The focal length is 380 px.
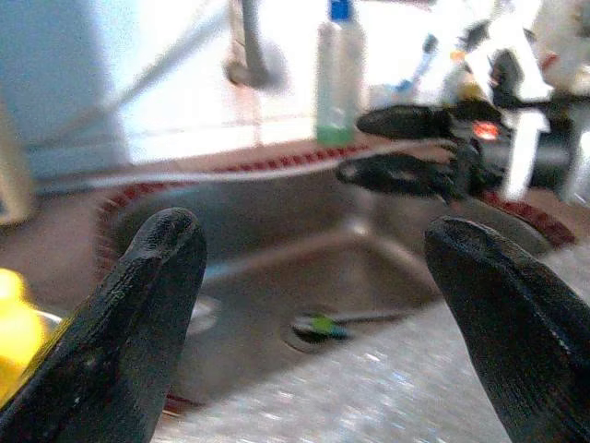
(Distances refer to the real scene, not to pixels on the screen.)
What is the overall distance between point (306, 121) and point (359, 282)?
0.266m

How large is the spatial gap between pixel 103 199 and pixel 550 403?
0.430 meters

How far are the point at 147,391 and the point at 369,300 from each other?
451mm

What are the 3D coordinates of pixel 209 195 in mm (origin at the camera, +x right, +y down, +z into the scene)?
(-111, -31, 466)

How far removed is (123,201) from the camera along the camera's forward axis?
0.412 metres

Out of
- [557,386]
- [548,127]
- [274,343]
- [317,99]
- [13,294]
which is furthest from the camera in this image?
[317,99]

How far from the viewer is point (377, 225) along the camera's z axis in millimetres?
584

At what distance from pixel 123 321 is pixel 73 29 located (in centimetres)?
47.1

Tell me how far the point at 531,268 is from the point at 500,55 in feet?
0.729

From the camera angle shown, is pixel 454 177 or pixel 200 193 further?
pixel 200 193

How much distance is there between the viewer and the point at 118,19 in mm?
424

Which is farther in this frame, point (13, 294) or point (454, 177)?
point (454, 177)

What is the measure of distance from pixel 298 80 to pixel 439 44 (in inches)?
9.00

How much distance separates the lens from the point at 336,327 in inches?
18.08

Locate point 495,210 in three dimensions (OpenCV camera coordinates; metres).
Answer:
(0.226, -0.011, 0.426)

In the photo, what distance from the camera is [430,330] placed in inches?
7.98

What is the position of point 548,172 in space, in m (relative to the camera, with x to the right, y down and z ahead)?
(0.162, -0.031, 0.239)

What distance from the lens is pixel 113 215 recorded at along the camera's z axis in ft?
1.280

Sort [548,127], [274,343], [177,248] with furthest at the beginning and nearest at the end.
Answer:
1. [274,343]
2. [548,127]
3. [177,248]

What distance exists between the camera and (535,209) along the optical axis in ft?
1.324

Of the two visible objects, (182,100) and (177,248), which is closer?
(177,248)

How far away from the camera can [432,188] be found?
0.259 m

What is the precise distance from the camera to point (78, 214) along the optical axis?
373mm
